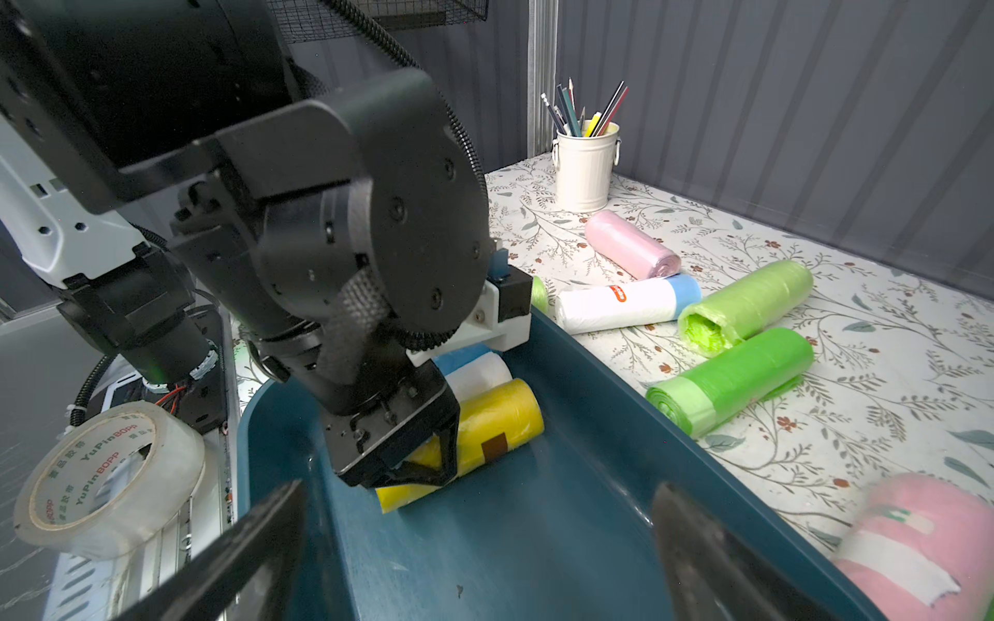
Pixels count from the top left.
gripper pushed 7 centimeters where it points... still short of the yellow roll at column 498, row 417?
Yes
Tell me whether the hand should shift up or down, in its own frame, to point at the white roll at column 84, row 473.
It's down.
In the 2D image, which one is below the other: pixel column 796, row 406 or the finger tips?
In the 2D image, the finger tips are below pixel column 796, row 406.
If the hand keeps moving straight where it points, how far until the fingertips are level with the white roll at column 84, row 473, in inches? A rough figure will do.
Approximately 5 inches.
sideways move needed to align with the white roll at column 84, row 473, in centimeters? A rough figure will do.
It comes to 33 centimeters to the left.
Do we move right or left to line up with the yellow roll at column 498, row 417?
Right for the yellow roll at column 498, row 417.
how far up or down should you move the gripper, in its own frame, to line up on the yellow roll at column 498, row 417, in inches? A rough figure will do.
It's 4 inches down in the gripper's frame.
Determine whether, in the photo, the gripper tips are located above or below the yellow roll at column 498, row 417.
The gripper tips appear below the yellow roll at column 498, row 417 in the photo.
